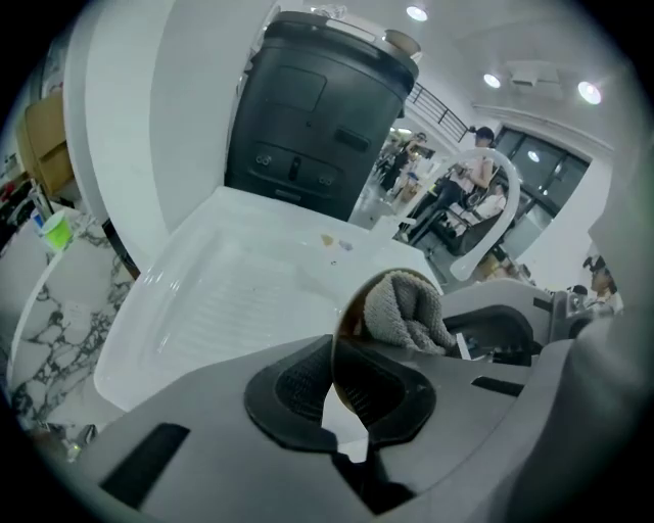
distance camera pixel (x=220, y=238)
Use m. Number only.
0.293
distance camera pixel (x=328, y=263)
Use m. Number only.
0.408
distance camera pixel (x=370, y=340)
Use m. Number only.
0.096
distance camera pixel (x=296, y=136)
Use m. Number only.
0.414
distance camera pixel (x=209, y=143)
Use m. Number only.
0.236
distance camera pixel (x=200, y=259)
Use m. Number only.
0.245
